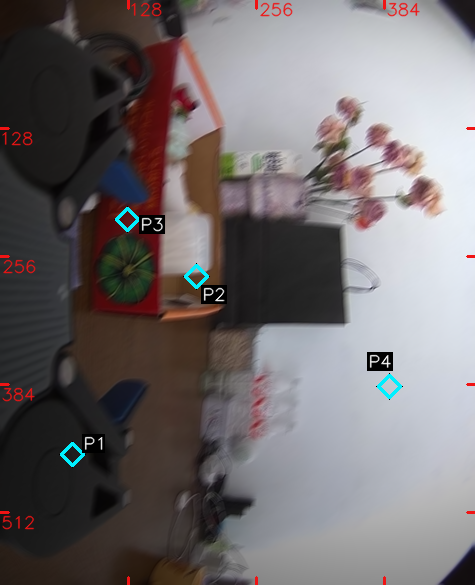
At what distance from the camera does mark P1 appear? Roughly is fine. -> 51 millimeters
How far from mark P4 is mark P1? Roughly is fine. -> 808 millimeters
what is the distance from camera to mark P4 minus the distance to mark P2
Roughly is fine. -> 177 millimeters
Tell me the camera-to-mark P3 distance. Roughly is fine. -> 216 millimeters
